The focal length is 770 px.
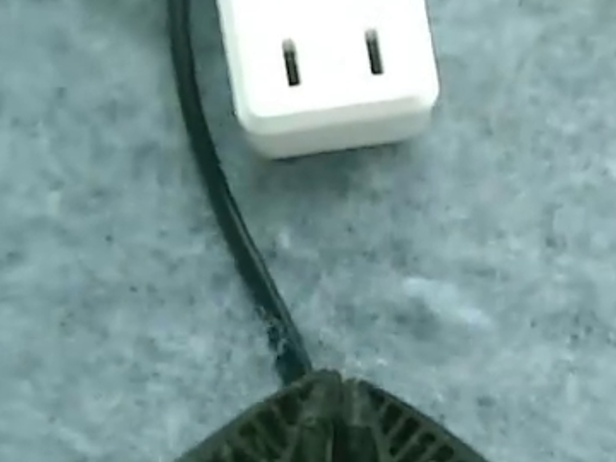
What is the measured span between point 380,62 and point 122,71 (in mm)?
46

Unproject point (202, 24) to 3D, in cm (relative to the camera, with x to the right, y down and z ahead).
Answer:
(-1.7, -3.4, 13.1)

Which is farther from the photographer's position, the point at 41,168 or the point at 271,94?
the point at 41,168

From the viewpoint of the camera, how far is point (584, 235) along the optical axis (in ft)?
0.411

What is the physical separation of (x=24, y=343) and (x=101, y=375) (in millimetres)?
13

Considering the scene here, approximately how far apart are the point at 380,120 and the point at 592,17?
46 mm

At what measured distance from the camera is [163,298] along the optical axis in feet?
0.418

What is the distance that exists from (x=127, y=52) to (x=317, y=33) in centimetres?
3.7

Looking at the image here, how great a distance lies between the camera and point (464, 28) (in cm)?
12.9

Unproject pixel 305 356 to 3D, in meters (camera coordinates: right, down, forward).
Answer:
(0.000, 0.020, 0.125)

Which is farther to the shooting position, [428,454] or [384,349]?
[384,349]

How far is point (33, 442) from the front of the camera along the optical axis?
0.126 metres

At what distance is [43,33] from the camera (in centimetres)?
13.2

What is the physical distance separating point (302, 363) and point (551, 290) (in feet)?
0.141

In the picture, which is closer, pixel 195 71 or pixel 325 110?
pixel 325 110

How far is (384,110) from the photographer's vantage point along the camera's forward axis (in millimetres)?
110

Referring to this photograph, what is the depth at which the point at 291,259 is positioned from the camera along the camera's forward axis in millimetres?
127

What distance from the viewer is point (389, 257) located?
126mm

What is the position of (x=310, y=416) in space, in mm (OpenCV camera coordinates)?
(0, 27, 113)

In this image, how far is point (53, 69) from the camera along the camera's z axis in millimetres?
132
